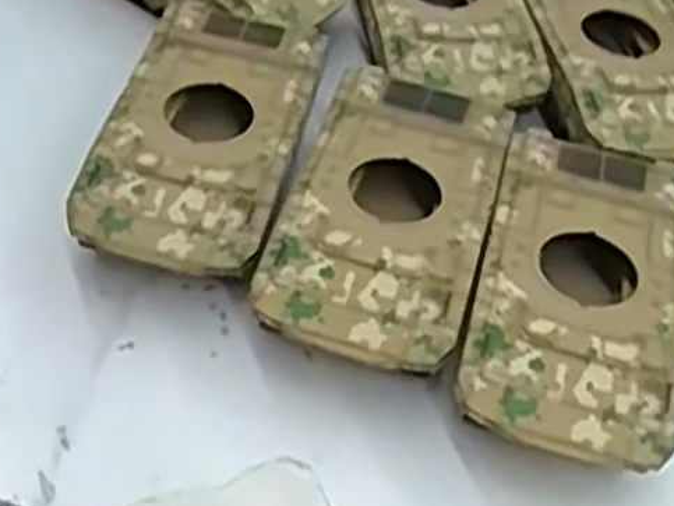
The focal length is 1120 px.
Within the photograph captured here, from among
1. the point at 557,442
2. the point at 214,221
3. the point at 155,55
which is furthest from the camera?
the point at 155,55

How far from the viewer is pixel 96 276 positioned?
291 millimetres

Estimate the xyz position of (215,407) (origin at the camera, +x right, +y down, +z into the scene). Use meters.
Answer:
(-0.029, 0.037, 0.266)

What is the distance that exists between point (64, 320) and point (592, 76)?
170 millimetres

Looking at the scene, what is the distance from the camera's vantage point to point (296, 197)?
0.28 metres

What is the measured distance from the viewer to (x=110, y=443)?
0.842 ft

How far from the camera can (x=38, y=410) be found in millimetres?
258

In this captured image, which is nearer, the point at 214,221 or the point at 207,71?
the point at 214,221

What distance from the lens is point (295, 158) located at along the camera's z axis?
297 millimetres

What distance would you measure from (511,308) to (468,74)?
0.304 feet

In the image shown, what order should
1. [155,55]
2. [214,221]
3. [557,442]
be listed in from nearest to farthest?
[557,442] → [214,221] → [155,55]

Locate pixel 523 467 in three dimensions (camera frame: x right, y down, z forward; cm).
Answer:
(4.3, 5.0, 26.5)

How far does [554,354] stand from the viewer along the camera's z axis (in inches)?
10.35

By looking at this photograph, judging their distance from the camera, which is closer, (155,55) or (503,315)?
(503,315)

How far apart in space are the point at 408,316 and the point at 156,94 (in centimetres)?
9.7

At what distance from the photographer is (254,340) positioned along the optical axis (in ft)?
0.93

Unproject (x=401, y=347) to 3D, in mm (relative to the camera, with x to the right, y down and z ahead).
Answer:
(15, 22, 261)

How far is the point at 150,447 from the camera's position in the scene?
0.26 m

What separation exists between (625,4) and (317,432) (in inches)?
7.32

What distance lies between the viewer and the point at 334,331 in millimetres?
262

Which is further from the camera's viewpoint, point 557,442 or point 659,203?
point 659,203

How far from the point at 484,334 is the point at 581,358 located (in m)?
0.02

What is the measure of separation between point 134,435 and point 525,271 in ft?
0.34
